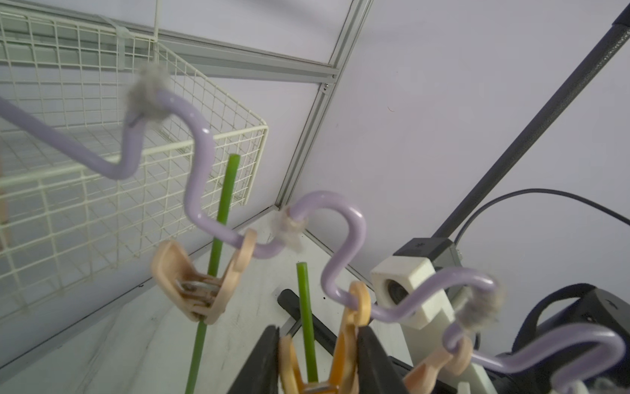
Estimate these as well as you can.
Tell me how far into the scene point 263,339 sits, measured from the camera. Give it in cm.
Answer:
Around 8.2 cm.
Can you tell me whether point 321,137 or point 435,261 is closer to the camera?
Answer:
Point 435,261.
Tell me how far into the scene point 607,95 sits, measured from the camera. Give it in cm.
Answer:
Around 40.6 cm.
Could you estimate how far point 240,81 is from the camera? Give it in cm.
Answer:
Around 40.3 cm.
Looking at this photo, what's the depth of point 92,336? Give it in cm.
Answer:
Around 38.0 cm.
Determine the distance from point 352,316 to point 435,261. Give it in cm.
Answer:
Around 7.7 cm.
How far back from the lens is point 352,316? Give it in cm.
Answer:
Around 8.6 cm.
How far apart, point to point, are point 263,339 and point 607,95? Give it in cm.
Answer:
Around 63.1 cm.
